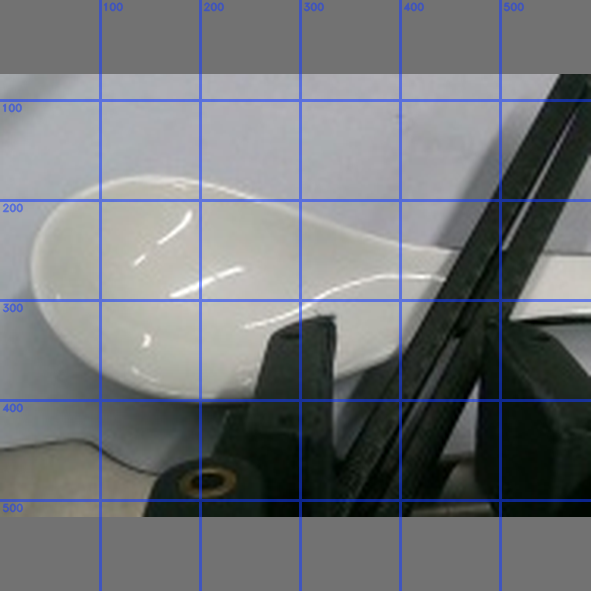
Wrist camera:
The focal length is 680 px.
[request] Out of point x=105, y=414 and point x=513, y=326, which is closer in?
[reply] point x=513, y=326
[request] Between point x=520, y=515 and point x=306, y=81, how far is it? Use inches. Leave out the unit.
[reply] 4.6
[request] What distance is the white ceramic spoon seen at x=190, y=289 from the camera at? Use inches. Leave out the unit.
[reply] 4.6
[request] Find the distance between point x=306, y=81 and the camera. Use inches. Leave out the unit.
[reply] 6.4
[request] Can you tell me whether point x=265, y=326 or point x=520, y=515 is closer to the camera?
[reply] point x=520, y=515
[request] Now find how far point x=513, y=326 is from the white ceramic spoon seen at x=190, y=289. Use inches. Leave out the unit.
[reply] 2.1
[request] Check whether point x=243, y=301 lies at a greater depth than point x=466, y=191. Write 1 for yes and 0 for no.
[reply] 0
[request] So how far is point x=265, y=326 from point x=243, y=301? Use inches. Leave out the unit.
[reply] 0.2
